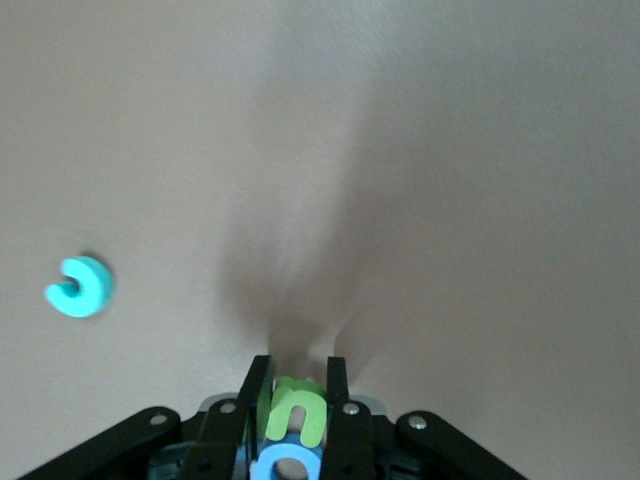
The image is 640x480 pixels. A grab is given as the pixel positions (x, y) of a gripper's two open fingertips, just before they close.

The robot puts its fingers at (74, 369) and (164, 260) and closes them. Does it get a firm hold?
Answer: No

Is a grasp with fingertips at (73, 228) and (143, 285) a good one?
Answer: No

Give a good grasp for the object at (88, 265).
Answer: [[64, 234], [107, 334]]

